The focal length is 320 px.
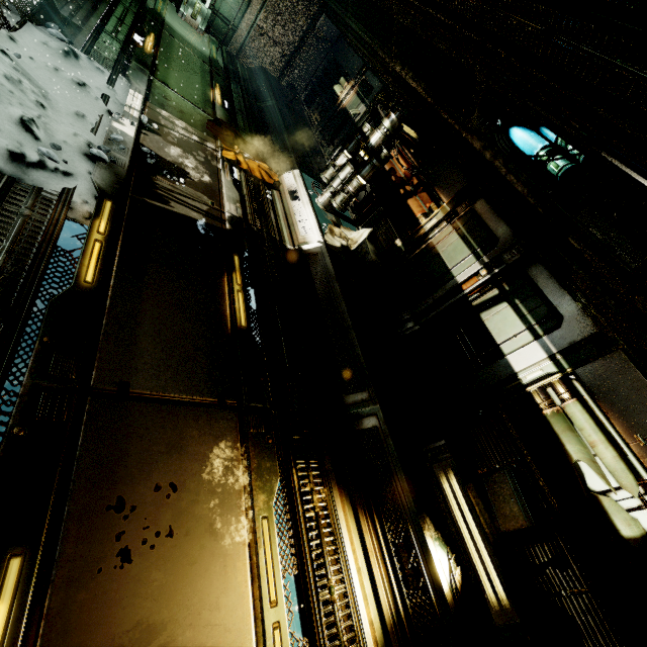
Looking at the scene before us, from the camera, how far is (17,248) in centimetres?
292

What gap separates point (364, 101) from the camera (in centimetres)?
1014

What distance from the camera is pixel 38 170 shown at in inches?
136

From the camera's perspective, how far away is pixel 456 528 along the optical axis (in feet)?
13.1

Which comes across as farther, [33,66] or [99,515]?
[33,66]

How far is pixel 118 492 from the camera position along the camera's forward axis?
2.42 metres

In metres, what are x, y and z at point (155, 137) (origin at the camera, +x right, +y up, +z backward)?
(-2.86, 3.15, -5.50)

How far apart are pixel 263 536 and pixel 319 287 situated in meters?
4.03

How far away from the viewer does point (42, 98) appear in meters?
4.04

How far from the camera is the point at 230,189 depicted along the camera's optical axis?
20.2 ft

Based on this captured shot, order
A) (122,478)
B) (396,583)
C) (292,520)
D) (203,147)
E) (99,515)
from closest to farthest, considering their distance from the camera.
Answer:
(99,515)
(122,478)
(292,520)
(396,583)
(203,147)

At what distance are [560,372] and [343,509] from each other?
362cm

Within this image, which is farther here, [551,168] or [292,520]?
[551,168]

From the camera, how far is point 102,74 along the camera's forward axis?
5.47 meters

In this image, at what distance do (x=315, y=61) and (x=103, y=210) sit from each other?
13.3 metres

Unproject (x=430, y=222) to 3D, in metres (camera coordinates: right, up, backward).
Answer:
(2.32, 2.19, -7.04)

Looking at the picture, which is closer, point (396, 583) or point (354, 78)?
point (396, 583)

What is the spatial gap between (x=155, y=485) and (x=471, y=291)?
5.49m

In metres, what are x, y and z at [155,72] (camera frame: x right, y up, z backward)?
(-3.62, 5.41, -6.96)

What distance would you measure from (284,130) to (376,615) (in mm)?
10739

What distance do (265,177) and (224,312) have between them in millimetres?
4519

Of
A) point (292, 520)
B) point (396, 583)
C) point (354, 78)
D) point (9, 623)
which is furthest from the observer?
point (354, 78)

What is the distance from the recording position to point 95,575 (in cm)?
209
